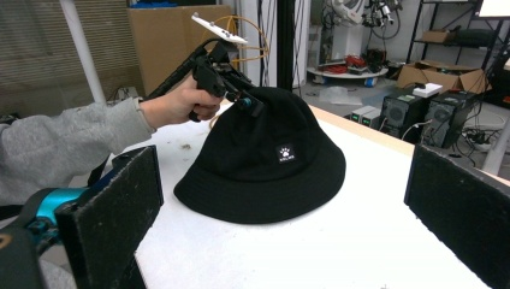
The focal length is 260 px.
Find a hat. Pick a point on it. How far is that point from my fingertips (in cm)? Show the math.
Where the fingertips would meet: at (275, 159), depth ~ 11.2 cm
Hat: at (265, 175), depth ~ 42.2 cm
Ahead = object depth - fingertip depth = 42.2 - 11.2 = 31.0 cm
Right of the fingertips ~ 0.8 cm
Down from the fingertips ~ 4.3 cm
Total distance = sqrt(ahead**2 + right**2 + down**2) = sqrt(31.0**2 + 0.8**2 + 4.3**2) = 31.3 cm
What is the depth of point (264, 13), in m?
1.813
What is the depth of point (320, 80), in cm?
326.1
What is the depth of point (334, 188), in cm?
43.8
